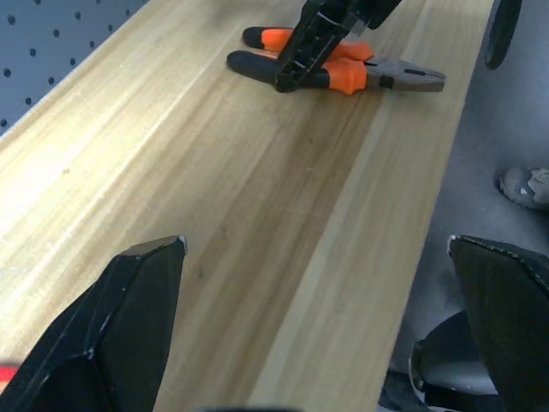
The distance between the lens and the spot at pixel (x=205, y=80) is 31 cm.
The camera depth at the spot at pixel (x=58, y=84) is 32 cm.
From the lens, the spot at pixel (x=287, y=333) is about 21 cm away.
Looking through the camera, the spot at pixel (x=175, y=176) is about 26 cm away.
The spot at pixel (x=218, y=207) appears at a camera distance of 25 cm.
The distance between the lens and the spot at pixel (x=341, y=11) is 24 cm.
Looking through the camera, the spot at pixel (x=27, y=312) is about 21 cm away.
